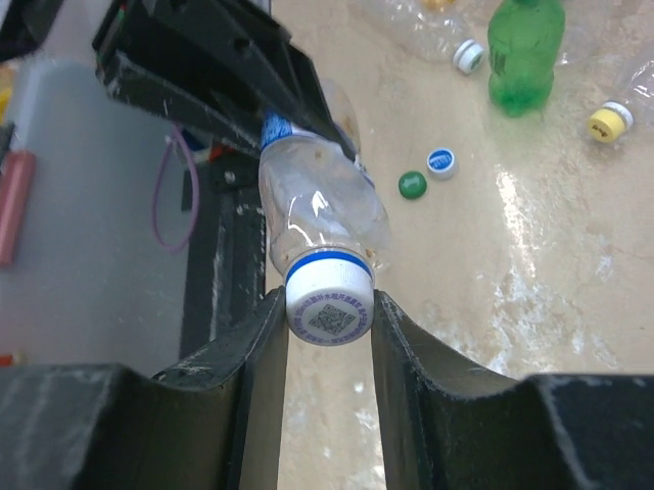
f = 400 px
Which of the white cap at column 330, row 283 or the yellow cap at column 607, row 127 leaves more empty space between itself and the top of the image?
The white cap
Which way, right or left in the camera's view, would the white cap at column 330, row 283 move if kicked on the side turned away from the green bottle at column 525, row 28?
Right
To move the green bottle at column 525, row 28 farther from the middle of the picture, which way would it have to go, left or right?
Right
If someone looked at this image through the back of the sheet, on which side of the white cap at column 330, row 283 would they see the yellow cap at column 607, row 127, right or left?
Left
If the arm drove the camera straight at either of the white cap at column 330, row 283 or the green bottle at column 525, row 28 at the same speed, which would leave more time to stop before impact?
The green bottle
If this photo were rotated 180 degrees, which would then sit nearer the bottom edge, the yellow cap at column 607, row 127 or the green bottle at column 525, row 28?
The green bottle
